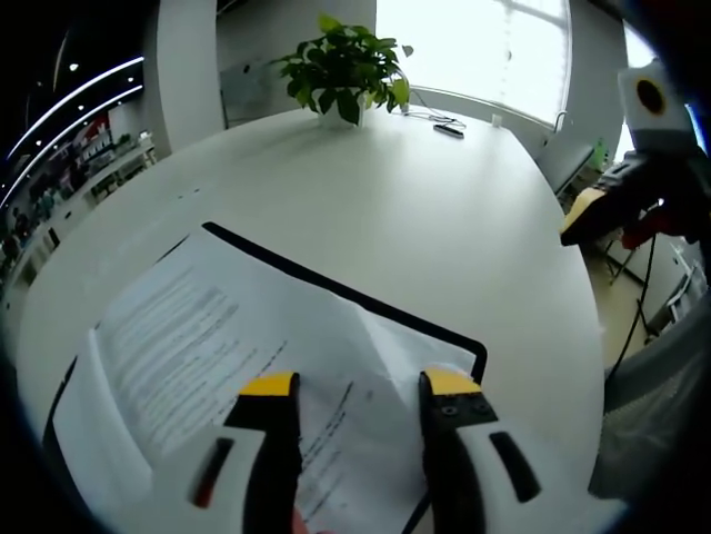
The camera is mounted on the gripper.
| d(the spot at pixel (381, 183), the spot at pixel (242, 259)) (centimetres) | 21 |
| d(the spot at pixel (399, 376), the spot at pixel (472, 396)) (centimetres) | 5 |
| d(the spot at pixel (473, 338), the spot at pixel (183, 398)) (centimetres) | 20 |
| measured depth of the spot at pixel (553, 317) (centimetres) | 15 |
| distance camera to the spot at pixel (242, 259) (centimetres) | 19 |
